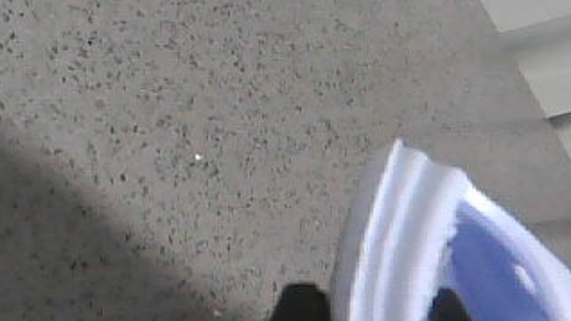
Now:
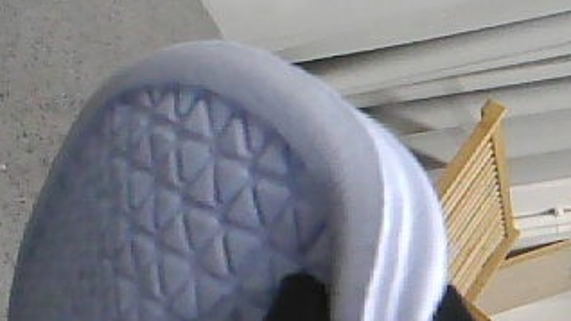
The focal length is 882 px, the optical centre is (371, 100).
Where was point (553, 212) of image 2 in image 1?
out of view
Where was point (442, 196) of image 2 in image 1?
out of view
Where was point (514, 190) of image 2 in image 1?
out of view
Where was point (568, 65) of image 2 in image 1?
out of view
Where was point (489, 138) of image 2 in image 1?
out of view
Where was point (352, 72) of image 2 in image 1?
out of view
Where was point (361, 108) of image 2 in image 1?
out of view
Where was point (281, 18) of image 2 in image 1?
out of view
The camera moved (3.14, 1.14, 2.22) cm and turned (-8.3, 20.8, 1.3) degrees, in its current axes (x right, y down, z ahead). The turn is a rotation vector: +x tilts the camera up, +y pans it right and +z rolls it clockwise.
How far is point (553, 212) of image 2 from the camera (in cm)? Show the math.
Same point in image 1: out of view, so can't triangulate
Depth by eye: about 143.1 cm
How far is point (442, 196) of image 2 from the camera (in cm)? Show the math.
Same point in image 1: out of view, so can't triangulate
Depth by eye: about 96.6 cm
